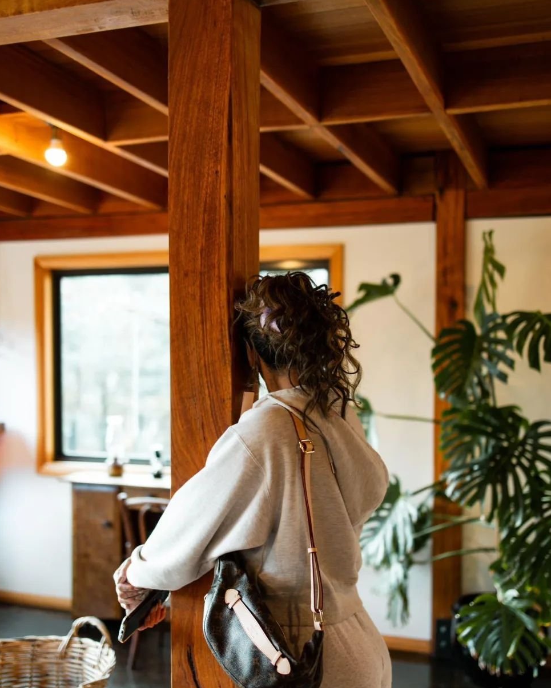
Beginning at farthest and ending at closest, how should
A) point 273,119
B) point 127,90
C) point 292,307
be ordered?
point 273,119 > point 127,90 > point 292,307

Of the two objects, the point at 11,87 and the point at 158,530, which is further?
the point at 11,87

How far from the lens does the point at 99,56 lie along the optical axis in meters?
2.18

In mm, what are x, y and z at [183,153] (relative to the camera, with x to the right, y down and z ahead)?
(-179, -369, 1520)

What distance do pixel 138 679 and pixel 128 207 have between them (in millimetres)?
2470

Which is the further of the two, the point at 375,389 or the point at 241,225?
the point at 375,389

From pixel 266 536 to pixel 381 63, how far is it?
1869mm

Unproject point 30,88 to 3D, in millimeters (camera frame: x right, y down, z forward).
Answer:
(-781, -817, 2510)

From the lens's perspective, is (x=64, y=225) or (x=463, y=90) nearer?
(x=463, y=90)

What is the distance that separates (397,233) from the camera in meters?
3.97

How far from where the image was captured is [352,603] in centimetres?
144

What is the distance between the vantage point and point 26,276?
476 centimetres

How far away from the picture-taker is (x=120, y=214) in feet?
14.8

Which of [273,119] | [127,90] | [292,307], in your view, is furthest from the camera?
[273,119]

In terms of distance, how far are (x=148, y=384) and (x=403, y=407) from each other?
1.55 m

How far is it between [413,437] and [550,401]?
26.8 inches

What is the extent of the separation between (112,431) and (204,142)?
3.19 meters

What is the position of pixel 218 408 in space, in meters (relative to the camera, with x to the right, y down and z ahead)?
(-0.11, 0.12, 1.48)

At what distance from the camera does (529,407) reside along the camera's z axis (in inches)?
148

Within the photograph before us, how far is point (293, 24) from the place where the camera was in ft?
7.44

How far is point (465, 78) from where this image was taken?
2556 millimetres

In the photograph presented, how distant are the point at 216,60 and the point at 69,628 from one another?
3557 mm

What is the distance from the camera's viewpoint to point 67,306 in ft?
15.8
